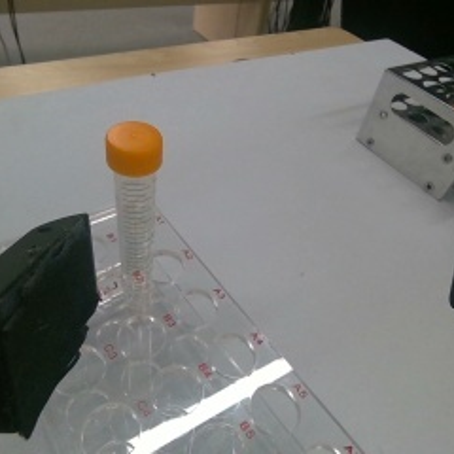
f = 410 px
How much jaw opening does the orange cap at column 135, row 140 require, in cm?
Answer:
Maybe 1.9 cm.
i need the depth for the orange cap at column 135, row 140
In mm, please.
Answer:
Roughly 148 mm.
